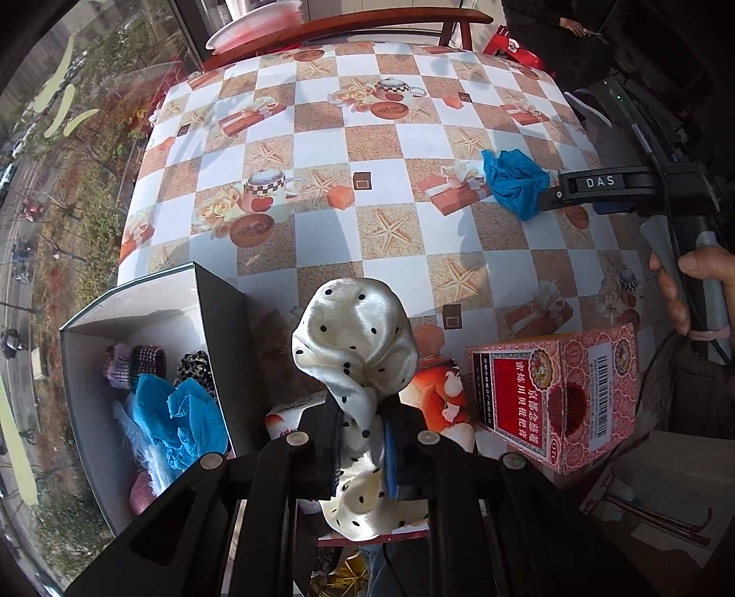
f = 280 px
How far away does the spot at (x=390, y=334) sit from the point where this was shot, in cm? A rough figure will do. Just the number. 10
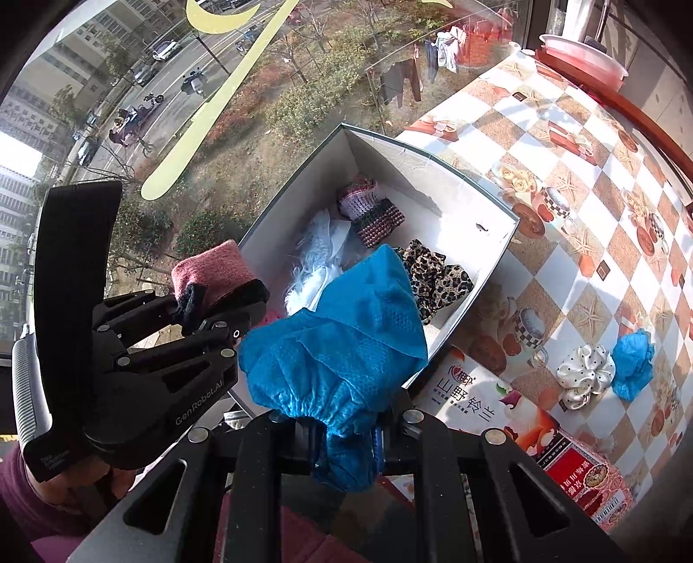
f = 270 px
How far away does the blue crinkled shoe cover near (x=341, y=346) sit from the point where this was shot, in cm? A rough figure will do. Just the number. 8
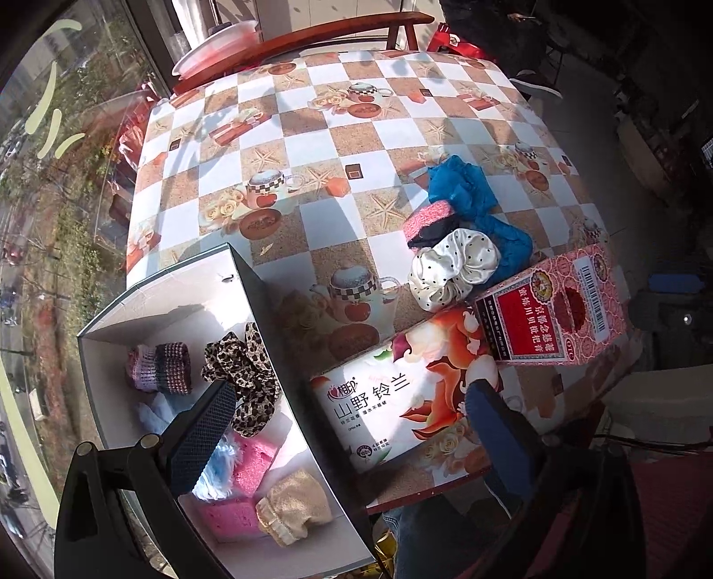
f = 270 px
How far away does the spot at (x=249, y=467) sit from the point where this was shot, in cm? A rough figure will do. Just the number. 23
